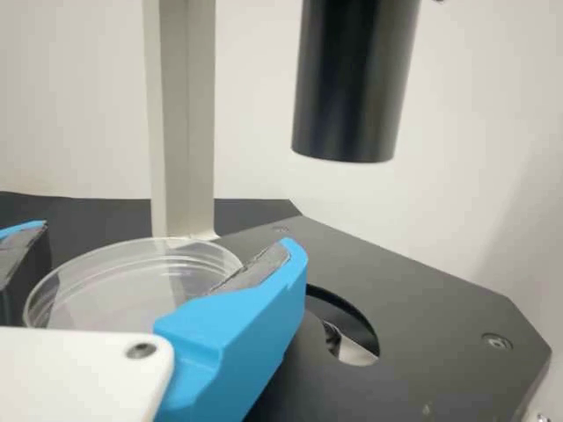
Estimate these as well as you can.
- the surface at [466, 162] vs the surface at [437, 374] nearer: The surface at [437, 374]
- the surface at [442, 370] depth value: 6.3 inches
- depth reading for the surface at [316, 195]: 46.6 inches
